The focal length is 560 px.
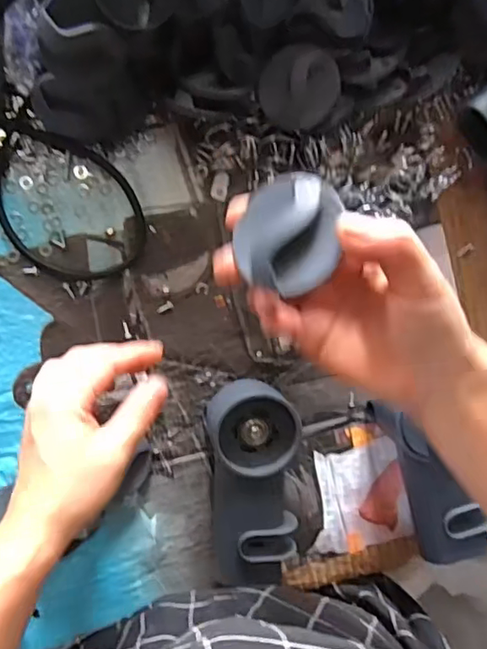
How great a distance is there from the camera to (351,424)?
0.494 m

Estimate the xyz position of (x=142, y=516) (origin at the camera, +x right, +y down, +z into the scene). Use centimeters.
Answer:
(-8.7, 16.4, 45.4)

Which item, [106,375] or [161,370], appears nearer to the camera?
[106,375]

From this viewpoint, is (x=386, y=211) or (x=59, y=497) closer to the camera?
(x=59, y=497)

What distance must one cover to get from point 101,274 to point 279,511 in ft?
0.776

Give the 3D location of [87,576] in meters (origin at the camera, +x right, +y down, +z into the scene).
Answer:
(-0.134, 0.216, 0.445)

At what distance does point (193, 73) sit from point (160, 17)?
1.80 inches

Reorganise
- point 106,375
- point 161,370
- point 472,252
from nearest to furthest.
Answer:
point 106,375 < point 161,370 < point 472,252

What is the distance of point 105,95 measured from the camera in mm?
381

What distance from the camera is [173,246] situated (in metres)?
0.446

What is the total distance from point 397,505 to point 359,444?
2.42 inches

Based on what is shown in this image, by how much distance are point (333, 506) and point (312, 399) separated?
9.6 cm

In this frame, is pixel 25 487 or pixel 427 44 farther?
pixel 427 44

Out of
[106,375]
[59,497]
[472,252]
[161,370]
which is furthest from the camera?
[472,252]

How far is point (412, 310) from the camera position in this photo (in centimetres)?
28.2

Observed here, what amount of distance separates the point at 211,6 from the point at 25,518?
1.107 feet

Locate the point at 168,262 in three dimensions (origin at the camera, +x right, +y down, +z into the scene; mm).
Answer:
(-63, -47, 446)

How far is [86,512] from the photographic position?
29.5 centimetres

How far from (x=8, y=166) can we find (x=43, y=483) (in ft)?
0.840

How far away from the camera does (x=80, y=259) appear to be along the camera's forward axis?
16.94 inches

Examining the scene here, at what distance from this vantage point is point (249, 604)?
38.9 centimetres

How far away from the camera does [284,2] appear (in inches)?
16.01

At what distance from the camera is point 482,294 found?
506 millimetres
